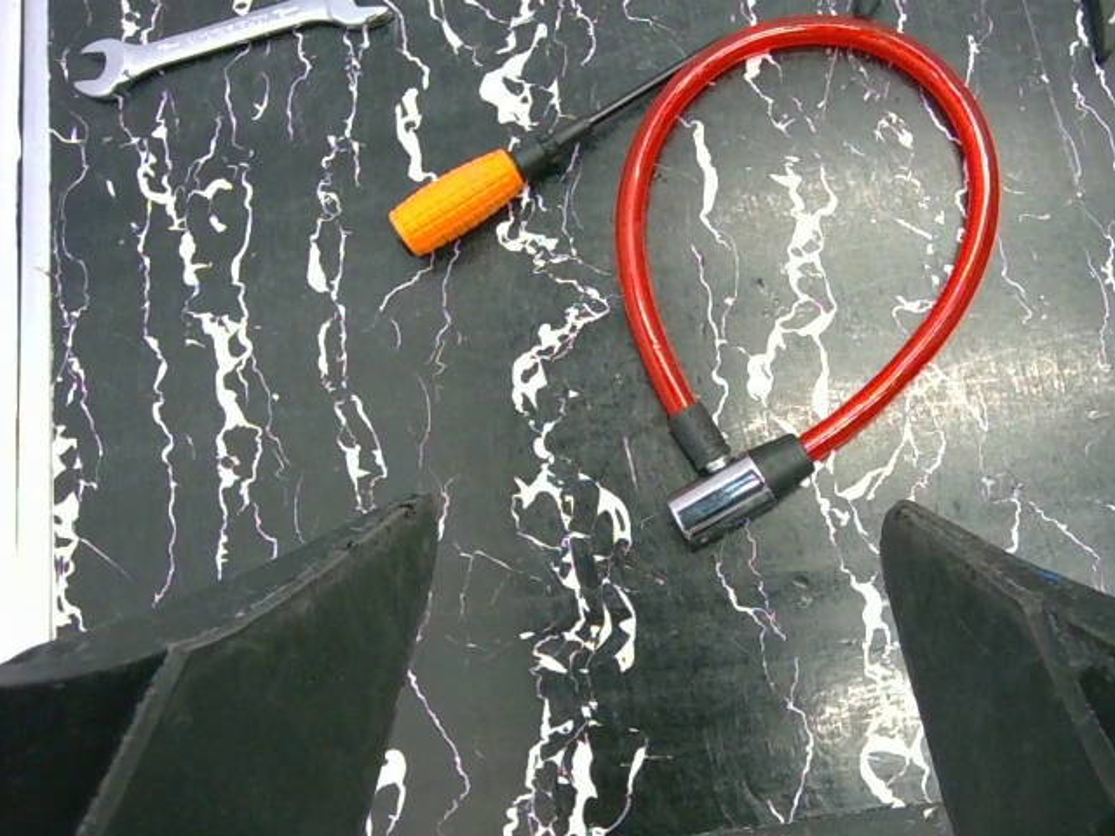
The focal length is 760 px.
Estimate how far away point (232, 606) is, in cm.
8.9
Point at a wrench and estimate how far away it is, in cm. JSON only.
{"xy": [129, 60], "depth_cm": 40.3}
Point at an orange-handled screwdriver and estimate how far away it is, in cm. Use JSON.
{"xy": [473, 190], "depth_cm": 34.4}
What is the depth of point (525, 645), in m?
0.33
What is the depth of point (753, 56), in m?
0.36
